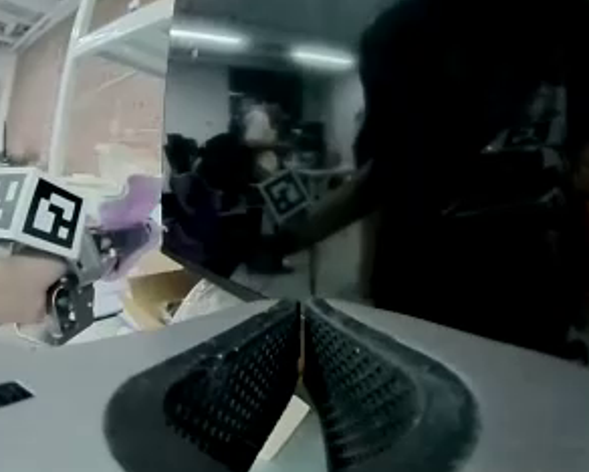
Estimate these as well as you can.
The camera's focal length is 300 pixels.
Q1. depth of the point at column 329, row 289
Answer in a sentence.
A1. It's roughly 24.0cm from the lens.

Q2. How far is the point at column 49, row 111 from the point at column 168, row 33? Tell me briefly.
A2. 278.3cm or so.

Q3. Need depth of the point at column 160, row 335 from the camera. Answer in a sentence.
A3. I'd estimate 8.7cm.

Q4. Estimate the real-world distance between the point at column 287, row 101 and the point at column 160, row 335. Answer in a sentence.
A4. That's roughly 20.4cm.

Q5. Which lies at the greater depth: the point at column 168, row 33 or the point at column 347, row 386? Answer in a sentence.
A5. The point at column 168, row 33 sits farther back.

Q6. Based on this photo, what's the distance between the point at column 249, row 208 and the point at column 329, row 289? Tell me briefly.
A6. Just about 10.6cm.

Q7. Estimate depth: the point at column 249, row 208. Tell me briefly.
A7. 28.4cm from the camera.

